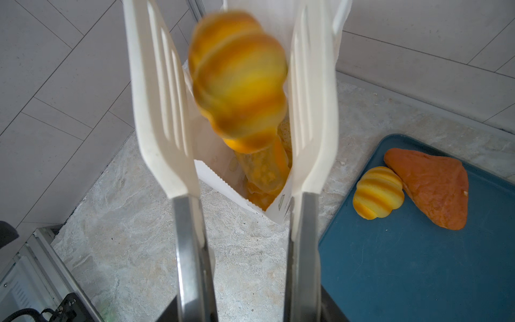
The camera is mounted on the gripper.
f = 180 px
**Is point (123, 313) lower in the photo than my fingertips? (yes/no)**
Yes

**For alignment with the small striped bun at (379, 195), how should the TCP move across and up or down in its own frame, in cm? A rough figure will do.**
22 right, then 8 down

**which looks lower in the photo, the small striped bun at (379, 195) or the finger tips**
The finger tips

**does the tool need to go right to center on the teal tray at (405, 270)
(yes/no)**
Yes

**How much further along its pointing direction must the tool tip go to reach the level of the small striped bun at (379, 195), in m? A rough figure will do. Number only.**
0.19

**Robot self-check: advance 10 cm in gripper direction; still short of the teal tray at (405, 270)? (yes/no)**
Yes

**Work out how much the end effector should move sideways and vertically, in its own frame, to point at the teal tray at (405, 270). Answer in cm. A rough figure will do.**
26 right, then 18 down

